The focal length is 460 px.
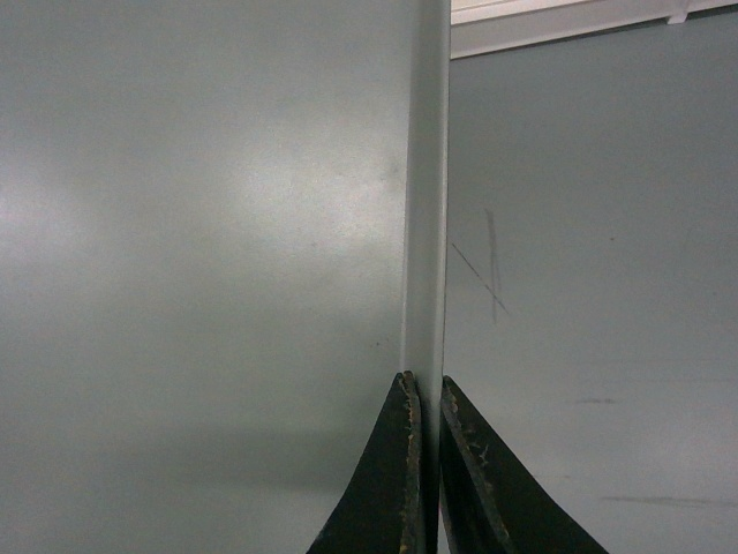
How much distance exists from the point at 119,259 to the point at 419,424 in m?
0.092

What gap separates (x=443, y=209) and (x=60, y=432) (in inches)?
4.46

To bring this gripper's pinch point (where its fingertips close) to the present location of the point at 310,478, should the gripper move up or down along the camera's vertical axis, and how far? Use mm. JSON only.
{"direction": "down", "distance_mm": 21}

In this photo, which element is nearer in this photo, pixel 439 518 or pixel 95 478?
pixel 439 518

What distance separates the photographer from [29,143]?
0.137 meters

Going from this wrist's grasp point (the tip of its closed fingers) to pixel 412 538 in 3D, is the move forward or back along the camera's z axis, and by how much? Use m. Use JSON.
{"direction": "back", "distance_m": 0.041}

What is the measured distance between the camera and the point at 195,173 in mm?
122

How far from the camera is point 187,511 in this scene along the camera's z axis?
0.112 metres

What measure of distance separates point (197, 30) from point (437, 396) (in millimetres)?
126

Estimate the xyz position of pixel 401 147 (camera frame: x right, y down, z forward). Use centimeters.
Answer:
(0.6, -3.5, 11.6)

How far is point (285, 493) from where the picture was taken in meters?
0.107

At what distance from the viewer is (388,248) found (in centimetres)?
11.2

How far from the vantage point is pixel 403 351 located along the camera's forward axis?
0.350 ft

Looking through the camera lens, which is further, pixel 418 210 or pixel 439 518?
pixel 418 210

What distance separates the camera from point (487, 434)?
7.8 cm

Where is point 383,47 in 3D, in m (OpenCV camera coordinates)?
(0.001, -0.062, 0.121)

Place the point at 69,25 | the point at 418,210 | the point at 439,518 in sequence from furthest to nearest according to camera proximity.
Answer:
the point at 69,25, the point at 418,210, the point at 439,518

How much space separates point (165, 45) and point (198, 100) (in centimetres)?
2.8

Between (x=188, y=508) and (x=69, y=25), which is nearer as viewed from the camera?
(x=188, y=508)

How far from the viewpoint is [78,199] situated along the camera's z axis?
12.7 centimetres

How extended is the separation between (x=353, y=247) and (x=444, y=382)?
41 millimetres

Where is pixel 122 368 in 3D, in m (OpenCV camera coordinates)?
(-0.066, 0.021, 0.119)

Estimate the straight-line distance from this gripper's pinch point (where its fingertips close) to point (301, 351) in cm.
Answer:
3.0

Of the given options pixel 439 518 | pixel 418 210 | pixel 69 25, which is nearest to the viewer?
pixel 439 518

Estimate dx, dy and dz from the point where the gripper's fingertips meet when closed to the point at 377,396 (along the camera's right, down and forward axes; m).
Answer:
(-0.009, 0.002, 0.005)

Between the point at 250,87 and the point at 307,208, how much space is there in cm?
3.7

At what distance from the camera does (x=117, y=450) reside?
11.6 cm
